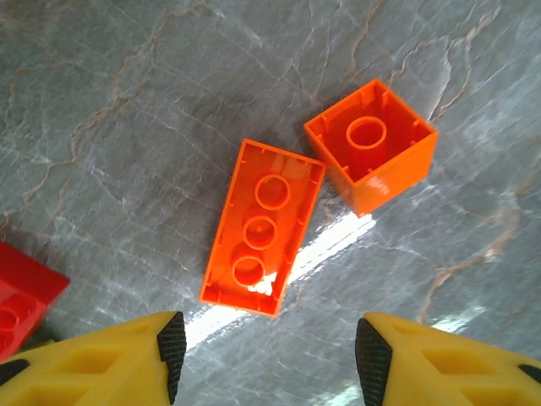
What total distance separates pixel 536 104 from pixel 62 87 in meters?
0.18

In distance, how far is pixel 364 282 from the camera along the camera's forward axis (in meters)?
0.15

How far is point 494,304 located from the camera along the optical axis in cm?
15.9

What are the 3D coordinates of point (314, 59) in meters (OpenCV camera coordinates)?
(0.018, -0.054, 0.124)

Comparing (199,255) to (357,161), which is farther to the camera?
(199,255)

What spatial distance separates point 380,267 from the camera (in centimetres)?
14.7

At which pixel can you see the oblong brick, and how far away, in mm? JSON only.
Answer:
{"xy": [261, 227], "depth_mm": 128}

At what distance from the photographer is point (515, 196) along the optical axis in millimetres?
146

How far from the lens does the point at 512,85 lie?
13.4 cm

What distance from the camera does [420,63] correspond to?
5.04 inches

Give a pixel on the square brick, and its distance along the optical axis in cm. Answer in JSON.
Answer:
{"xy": [372, 145], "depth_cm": 10.9}

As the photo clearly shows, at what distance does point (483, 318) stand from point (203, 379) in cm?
13.7

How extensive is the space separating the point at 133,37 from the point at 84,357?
102 mm

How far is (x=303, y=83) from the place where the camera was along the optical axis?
0.12 m

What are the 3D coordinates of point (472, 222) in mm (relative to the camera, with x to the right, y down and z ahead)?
(92, 8, 147)

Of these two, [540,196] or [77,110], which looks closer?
[77,110]

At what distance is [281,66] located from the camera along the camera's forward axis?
0.403 feet

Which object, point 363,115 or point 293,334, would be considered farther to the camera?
point 293,334

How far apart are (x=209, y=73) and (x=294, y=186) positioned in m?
0.05
